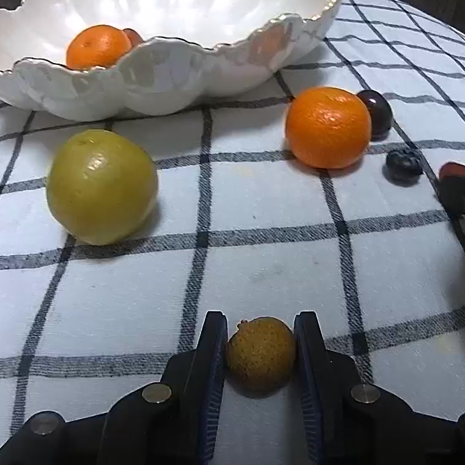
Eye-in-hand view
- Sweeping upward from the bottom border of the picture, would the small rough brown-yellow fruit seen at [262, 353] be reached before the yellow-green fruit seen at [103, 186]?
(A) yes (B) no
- A
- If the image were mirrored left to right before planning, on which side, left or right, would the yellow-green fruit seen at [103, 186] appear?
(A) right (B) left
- A
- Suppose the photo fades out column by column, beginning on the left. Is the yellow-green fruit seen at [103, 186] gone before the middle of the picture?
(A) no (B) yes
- B
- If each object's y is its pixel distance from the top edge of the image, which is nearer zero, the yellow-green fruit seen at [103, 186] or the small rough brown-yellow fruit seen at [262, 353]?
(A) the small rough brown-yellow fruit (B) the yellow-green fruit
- B
